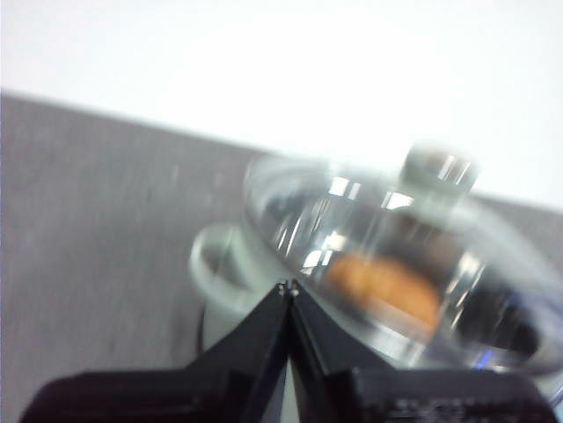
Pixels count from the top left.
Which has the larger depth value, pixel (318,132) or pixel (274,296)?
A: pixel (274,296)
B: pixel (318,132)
B
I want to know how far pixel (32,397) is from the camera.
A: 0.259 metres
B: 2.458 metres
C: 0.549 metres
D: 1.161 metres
A
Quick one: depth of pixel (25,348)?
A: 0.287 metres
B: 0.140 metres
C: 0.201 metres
A
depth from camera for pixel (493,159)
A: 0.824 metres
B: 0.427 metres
A
